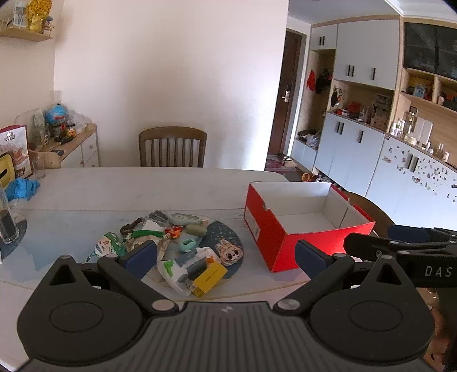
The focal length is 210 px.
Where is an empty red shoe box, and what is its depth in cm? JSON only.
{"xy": [257, 220], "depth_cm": 50.0}
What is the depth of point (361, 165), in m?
1.994
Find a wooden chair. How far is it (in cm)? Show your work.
Pixel: (172, 147)
Endpoints: (138, 146), (205, 147)
Apparent span = √((205 - 138)² + (147 - 146)²) = 67 px
Real span ≈ 44.1 cm
Distance = focal length · real span / apparent span = 210 · 44.1 / 67 = 138.2 cm
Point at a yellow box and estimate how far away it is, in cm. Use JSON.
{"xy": [210, 276], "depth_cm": 35.5}
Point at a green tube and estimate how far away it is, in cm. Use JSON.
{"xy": [146, 233], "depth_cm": 43.7}
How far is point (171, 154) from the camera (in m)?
1.421
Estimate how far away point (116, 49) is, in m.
1.012
